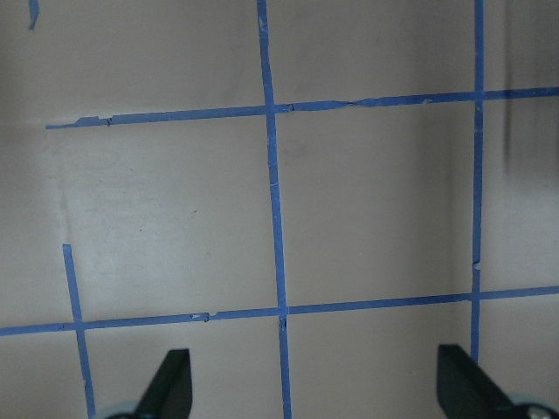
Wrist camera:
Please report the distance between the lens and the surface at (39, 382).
Around 50.2 centimetres.
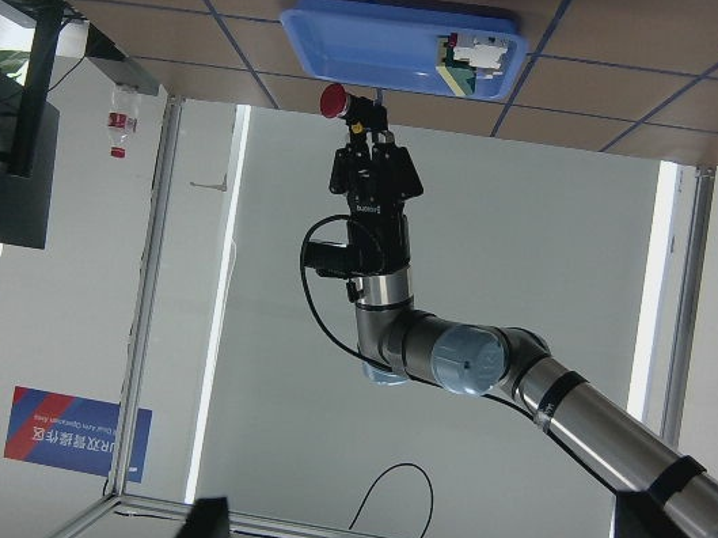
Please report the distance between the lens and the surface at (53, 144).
Around 136.6 centimetres.
